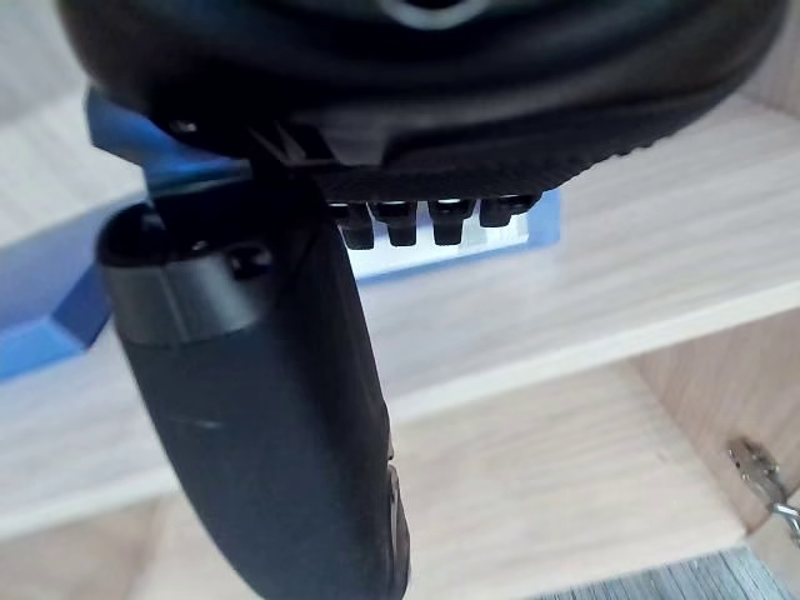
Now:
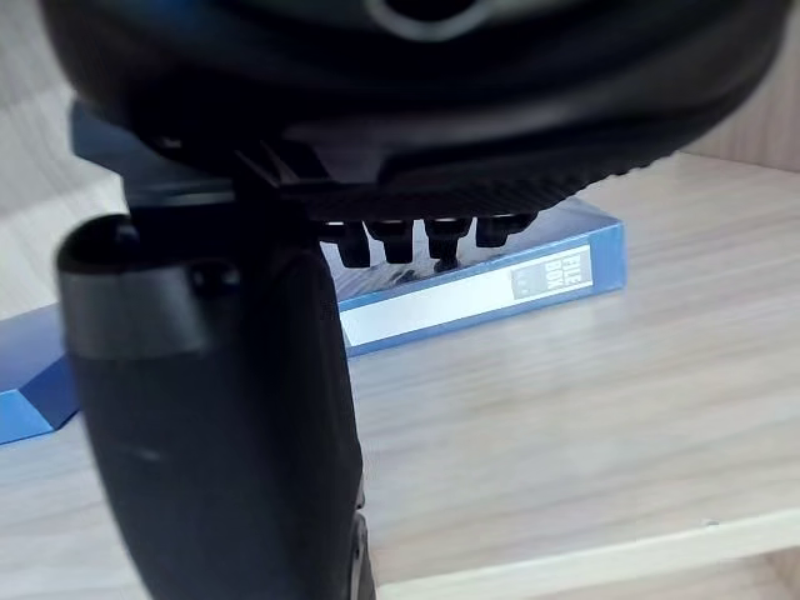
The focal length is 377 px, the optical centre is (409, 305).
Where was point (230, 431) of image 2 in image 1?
on the gripper
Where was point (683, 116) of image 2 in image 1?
on the gripper
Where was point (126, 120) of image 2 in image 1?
on the gripper
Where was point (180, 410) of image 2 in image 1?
on the gripper
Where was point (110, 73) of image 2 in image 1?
on the gripper
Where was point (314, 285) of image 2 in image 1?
on the gripper
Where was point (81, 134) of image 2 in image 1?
on the gripper
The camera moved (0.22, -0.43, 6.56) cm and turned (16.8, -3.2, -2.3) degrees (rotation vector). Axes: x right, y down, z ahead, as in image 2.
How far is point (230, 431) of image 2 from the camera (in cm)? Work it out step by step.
Same point in image 1: it moves with the camera, so can't triangulate
Estimated depth ≈ 5.0 cm
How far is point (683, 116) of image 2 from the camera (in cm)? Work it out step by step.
Same point in image 1: it moves with the camera, so can't triangulate
Estimated depth ≈ 4.9 cm
